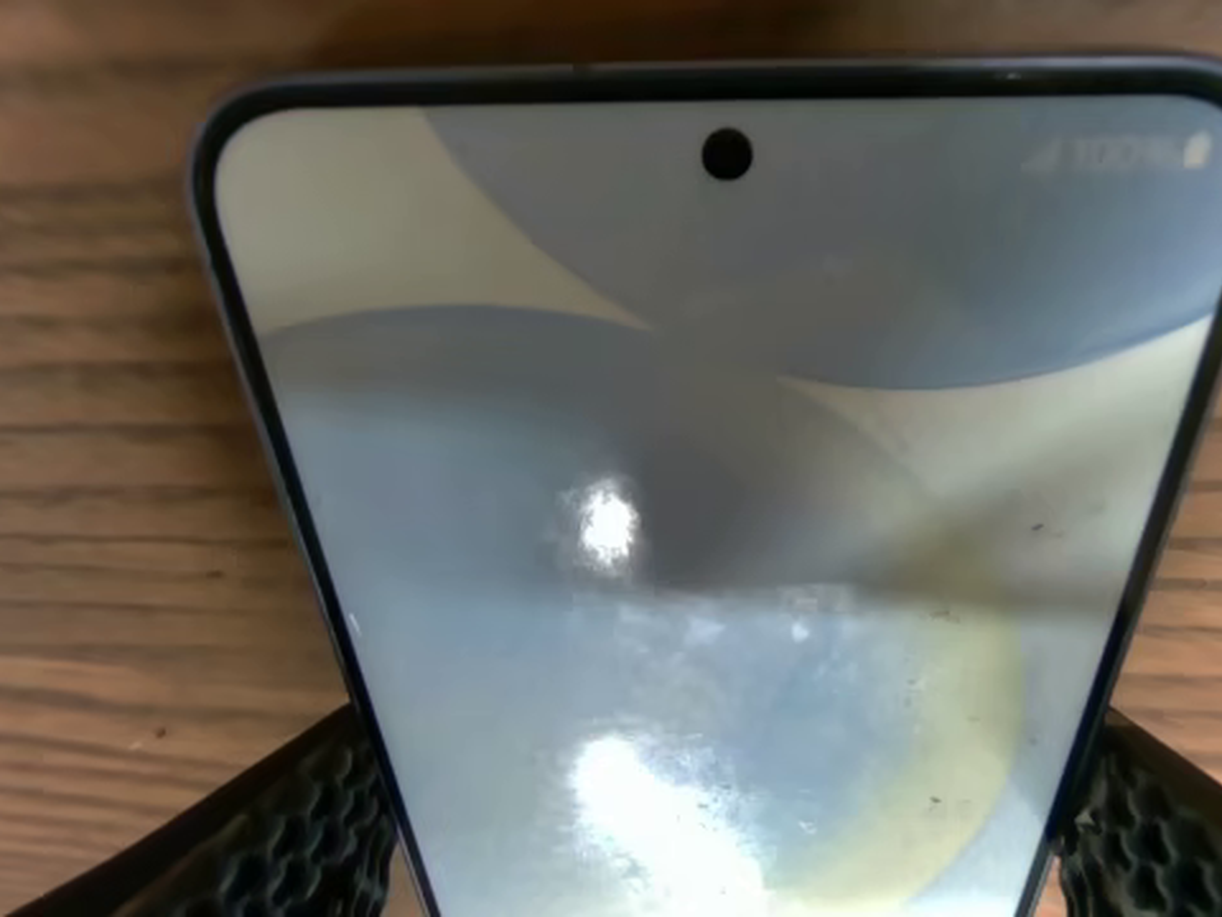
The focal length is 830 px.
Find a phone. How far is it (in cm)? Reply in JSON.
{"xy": [731, 345], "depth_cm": 6.8}
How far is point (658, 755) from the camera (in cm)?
9.0
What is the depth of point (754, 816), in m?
0.09
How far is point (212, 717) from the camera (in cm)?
11.1
